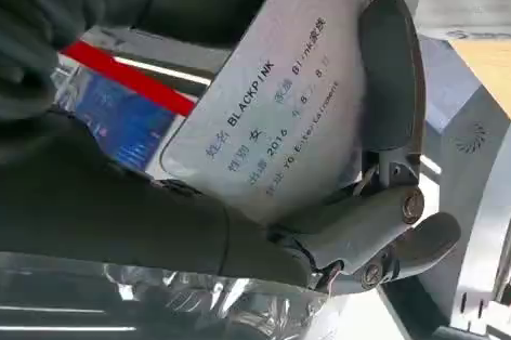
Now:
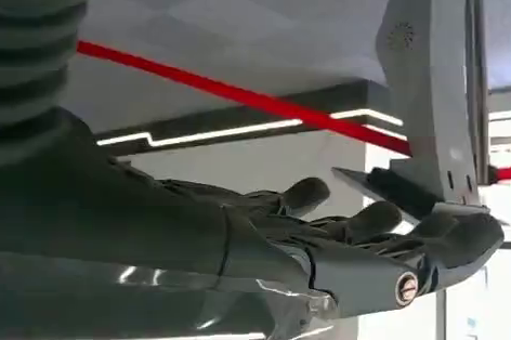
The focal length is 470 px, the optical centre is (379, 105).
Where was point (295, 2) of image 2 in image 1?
hidden
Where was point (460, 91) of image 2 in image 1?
[507, 211]
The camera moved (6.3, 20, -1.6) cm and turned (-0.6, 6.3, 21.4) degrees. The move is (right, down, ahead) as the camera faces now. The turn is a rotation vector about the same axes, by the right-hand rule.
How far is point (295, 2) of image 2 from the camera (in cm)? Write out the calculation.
Match in image 1: hidden, so can't triangulate
Depth by eye ≈ 223.6 cm
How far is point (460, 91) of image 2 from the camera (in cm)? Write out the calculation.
Match in image 1: (507, 211)
Lens distortion: small
With the camera's turn undone = (507, 211) rotated by (0.6, -6.3, -21.4) degrees = (482, 160)
Disparity in y = 160 − 91 = 69 px
Pixels from centre = 160 − 105 = 55 px
Depth = (focal length × move down − pixels from centre × move ahead) / disparity = (470 × 20 − 55 × (-1.6)) / 69 = (9400 − (-88)) / 69 = 9488 / 69 = 137.5 cm
